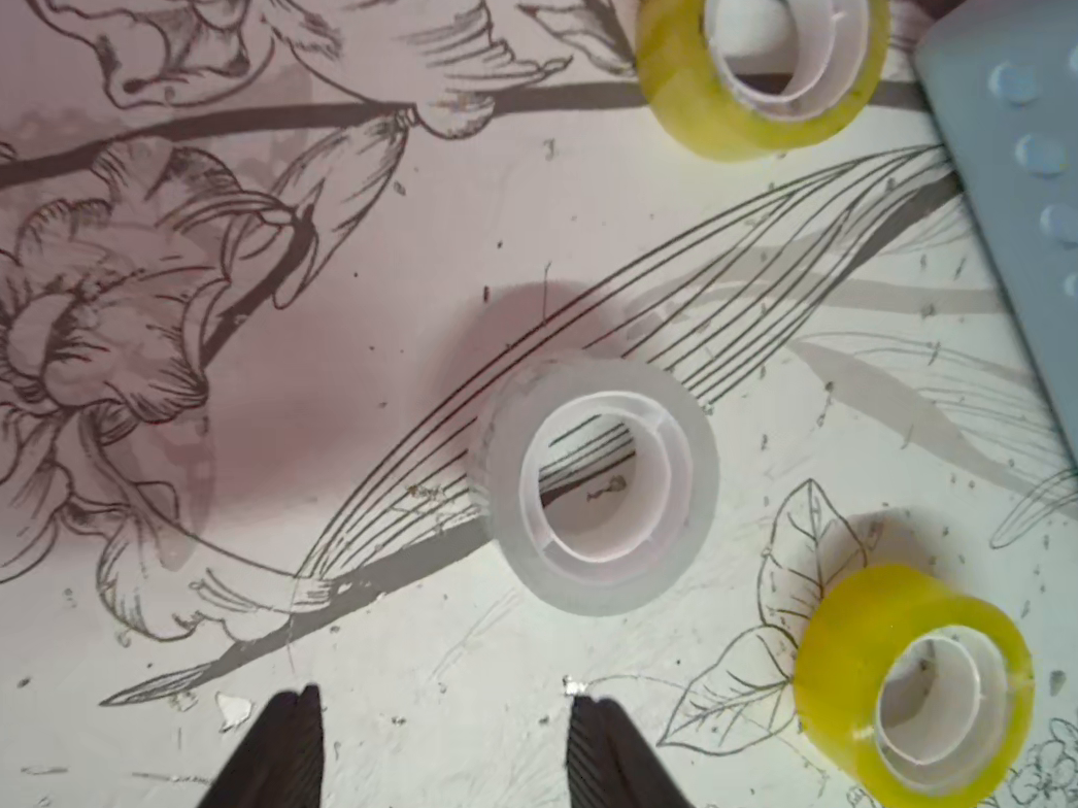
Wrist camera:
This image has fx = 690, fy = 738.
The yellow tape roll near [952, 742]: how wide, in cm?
5.3
